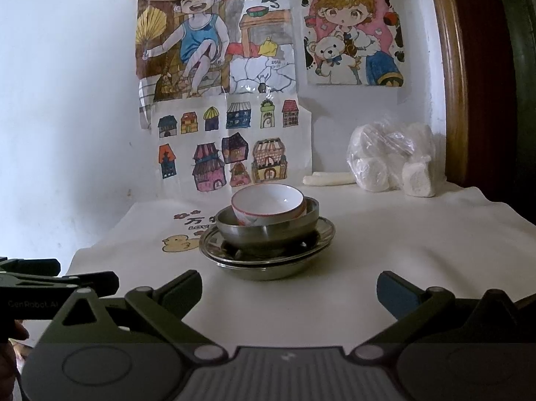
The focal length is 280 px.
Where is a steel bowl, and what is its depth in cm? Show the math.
Position in the image: (264, 239)
Edge pixels: (221, 233), (316, 221)
Apparent size = sqrt((316 - 221)^2 + (233 - 221)^2) = 96 px
Real size ≈ 10.6 cm
Depth = focal length * real size / apparent size = 280 * 10.6 / 96 = 30.9 cm
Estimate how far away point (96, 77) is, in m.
0.496
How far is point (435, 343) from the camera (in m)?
0.053
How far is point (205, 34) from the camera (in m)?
0.512
